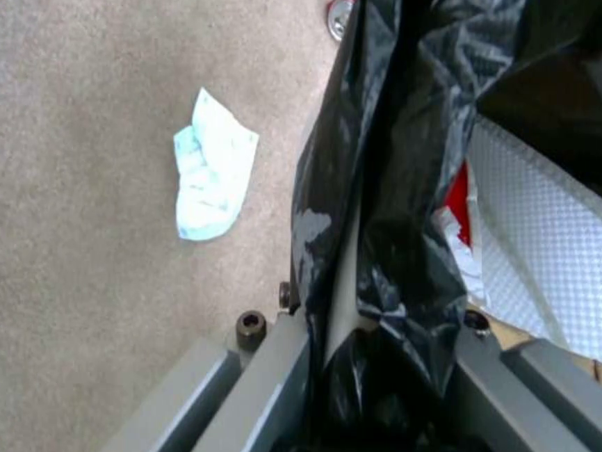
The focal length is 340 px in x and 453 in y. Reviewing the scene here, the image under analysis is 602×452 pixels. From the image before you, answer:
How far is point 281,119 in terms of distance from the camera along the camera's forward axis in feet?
1.591

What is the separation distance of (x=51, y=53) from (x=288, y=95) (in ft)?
0.929

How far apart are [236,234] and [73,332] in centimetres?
18.9

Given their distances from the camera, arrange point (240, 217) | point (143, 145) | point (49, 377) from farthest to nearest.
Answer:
point (240, 217) → point (143, 145) → point (49, 377)

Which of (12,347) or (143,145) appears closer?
(12,347)

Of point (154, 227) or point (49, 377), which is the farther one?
point (154, 227)

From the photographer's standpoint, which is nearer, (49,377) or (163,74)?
(49,377)

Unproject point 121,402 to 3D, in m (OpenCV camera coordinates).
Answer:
(-0.183, 0.135, 0.348)

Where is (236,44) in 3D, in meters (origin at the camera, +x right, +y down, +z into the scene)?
(-0.082, -0.171, 0.425)

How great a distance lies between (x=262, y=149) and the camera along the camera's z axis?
0.462 metres

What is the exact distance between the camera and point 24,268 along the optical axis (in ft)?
0.953

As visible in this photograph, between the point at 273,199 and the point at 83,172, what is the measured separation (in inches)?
9.17

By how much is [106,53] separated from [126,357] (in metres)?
0.227

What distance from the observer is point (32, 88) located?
11.35 inches

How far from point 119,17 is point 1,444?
0.989ft

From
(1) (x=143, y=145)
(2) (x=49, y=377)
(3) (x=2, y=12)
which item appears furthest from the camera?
(1) (x=143, y=145)

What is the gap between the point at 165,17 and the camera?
1.190ft

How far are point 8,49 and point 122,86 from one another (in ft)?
0.281

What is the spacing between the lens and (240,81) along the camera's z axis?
43.2cm

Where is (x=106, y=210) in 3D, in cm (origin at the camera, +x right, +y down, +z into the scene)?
(-18.9, -1.2, 33.1)

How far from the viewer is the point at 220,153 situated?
0.404 m

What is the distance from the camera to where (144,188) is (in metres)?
0.355

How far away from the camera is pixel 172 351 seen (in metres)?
0.384
